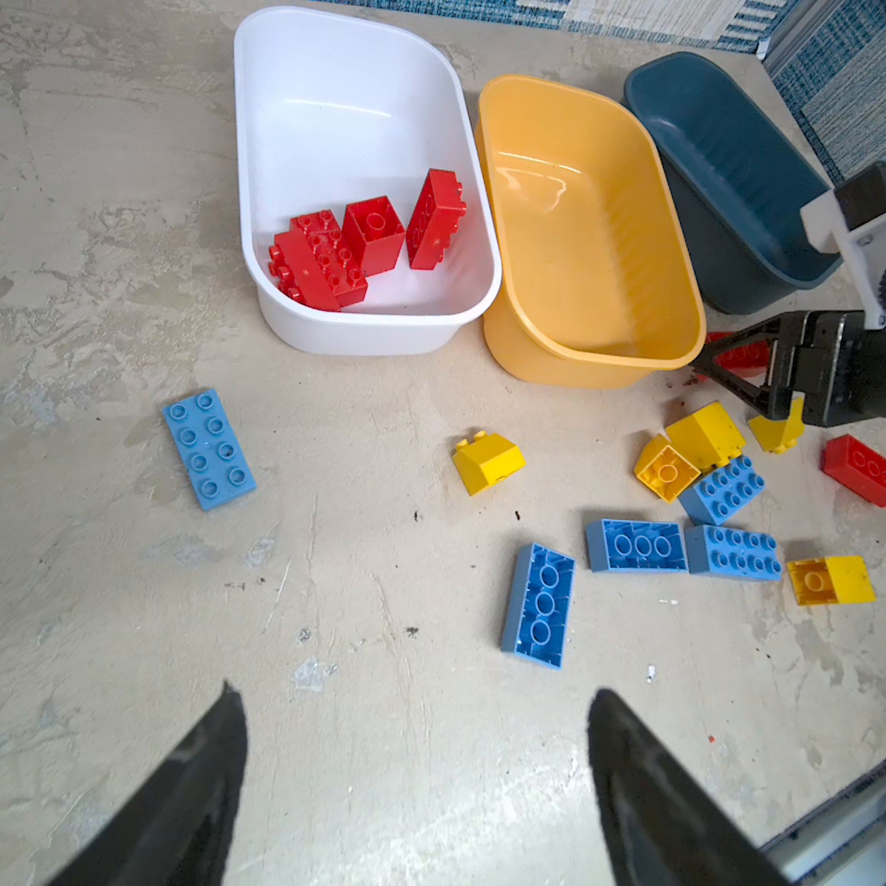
### Is the blue brick at (201, 429) leftward or rightward of the gripper?
Left

### Along the direction of approach, how far does the yellow brick at (486, 459) lie ahead of the tips in cm? Roughly is fine.
21 cm

### From the fingertips, how far forward (along the gripper axis) is the blue brick at (201, 429) in cm? Roughly is fine.
20 cm

### Must the jaws be moved left so they line up with the yellow brick at (486, 459)? Yes or no?
No

